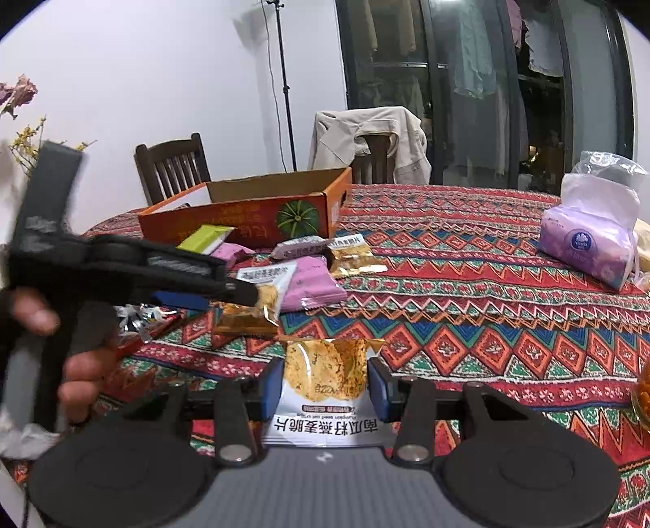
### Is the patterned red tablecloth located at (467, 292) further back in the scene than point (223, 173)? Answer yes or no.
No

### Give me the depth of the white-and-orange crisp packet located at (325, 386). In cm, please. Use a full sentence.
The distance from the camera to the white-and-orange crisp packet located at (325, 386) is 12.4 cm.

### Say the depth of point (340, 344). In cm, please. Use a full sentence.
The range from the camera to point (340, 344) is 13.8 cm.

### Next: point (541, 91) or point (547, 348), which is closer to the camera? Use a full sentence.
Checking point (541, 91) against point (547, 348), the one with less depth is point (547, 348).

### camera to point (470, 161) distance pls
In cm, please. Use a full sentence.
The camera's distance to point (470, 161) comes out to 189.9 cm.

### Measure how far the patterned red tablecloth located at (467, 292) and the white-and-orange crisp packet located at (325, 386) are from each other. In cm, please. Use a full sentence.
The white-and-orange crisp packet located at (325, 386) lies at a distance from the patterned red tablecloth located at (467, 292) of about 19.1 cm.

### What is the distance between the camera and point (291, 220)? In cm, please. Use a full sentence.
The camera is separated from point (291, 220) by 36.3 cm.

